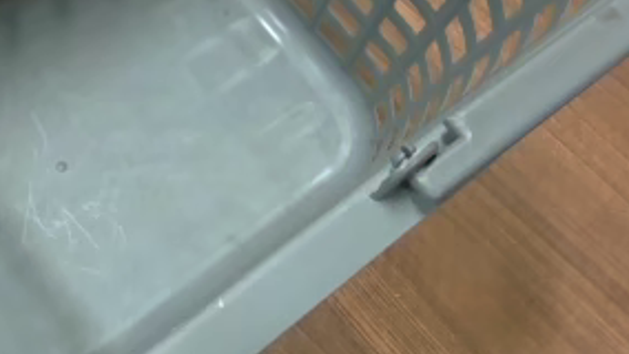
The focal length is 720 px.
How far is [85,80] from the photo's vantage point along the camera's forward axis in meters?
0.44

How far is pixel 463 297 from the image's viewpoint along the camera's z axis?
18.69 inches

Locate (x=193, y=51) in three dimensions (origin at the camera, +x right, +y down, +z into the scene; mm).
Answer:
(-78, -80, 457)

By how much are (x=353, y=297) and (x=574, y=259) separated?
0.513ft

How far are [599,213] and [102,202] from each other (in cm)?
33.5

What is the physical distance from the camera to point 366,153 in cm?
45.6

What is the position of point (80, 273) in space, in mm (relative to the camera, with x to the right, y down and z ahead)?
(-136, 56, 406)

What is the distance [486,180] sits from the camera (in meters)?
0.51

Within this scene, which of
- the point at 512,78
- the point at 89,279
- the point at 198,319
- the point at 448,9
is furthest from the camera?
the point at 89,279

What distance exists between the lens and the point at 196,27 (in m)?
0.46

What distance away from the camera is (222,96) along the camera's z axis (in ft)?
1.49

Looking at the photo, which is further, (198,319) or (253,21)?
(253,21)

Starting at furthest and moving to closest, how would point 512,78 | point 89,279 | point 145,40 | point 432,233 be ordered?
point 432,233 > point 145,40 > point 89,279 > point 512,78

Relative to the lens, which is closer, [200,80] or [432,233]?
[200,80]

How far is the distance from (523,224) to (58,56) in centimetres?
32.5

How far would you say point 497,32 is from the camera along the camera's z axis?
33.0 cm

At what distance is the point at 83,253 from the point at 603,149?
367mm

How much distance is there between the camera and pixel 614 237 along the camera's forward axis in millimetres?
512

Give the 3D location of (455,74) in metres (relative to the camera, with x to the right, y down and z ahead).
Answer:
(0.068, -0.050, 0.361)

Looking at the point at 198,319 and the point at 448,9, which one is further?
the point at 448,9

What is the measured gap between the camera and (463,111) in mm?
191

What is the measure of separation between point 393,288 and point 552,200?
5.26 inches

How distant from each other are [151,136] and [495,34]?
0.695 ft
